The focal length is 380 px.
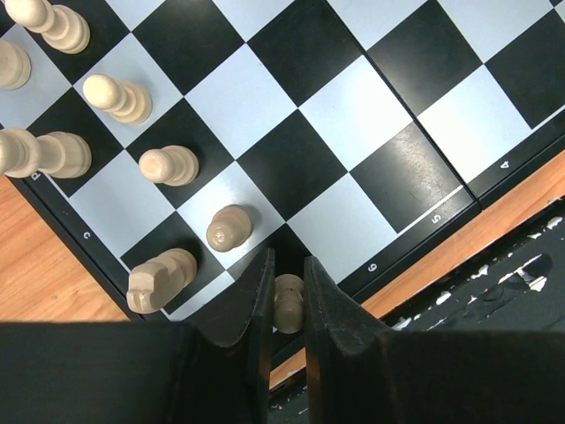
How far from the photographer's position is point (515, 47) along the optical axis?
0.140 meters

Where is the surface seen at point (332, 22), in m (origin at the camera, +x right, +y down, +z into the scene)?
(0.019, -0.071, 0.142)

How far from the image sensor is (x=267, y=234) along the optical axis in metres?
0.154

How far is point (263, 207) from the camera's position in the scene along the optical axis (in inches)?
5.99

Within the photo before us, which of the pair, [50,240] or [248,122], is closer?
[248,122]

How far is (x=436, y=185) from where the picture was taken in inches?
5.80

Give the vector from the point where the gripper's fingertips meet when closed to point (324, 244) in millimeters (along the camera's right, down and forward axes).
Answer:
(14, -7, 4)

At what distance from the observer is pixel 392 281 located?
0.553 ft

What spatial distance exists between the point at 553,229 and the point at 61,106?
213 millimetres

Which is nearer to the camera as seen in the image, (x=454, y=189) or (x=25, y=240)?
(x=454, y=189)

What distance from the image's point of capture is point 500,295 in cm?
16.8

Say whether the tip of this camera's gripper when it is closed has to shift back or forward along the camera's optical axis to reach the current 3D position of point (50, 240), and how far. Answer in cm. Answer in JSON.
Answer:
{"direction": "forward", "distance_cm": 2.7}

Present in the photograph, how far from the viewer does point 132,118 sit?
145mm

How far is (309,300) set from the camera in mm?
97

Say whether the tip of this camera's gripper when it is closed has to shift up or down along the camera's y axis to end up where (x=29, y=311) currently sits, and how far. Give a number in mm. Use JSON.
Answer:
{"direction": "down", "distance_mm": 27}

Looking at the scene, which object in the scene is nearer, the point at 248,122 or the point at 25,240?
the point at 248,122

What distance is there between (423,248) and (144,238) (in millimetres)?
113

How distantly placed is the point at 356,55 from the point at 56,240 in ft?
0.504

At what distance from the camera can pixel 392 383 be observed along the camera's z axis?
3.2 centimetres

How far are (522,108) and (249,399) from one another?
14.3cm

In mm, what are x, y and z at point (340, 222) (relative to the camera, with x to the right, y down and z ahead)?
(23, 4, 151)

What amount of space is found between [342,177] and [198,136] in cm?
5.9

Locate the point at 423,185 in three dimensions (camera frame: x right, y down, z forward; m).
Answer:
(0.055, -0.011, 0.148)

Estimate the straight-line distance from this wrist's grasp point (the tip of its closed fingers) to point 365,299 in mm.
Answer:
36

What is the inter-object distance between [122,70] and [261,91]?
5.5 cm
